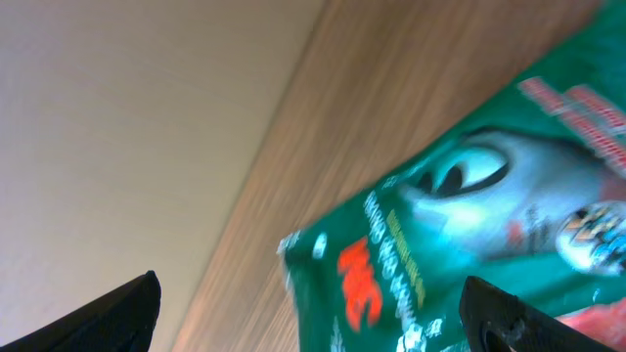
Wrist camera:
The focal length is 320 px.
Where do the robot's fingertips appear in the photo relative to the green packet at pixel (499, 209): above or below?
below
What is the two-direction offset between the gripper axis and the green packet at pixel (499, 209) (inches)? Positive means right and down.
[+4.2, +0.8]
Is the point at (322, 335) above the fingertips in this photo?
no
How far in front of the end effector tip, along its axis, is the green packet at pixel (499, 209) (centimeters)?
8.4
